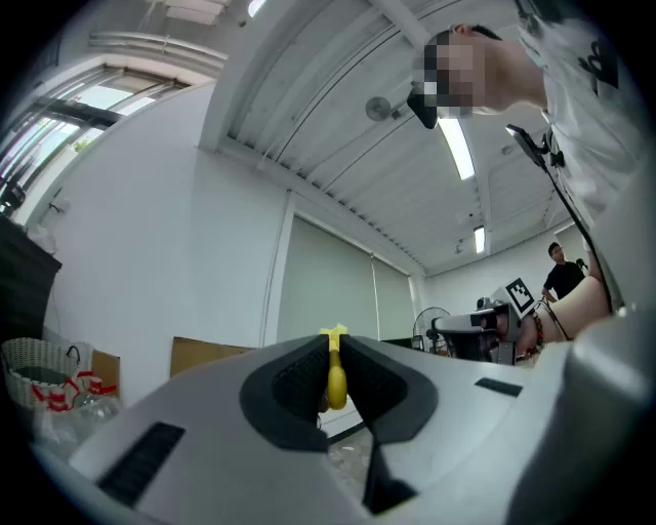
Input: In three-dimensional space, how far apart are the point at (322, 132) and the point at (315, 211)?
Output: 0.98 m
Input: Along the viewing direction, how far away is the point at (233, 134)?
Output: 1.28 m
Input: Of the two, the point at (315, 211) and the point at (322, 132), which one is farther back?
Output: The point at (315, 211)
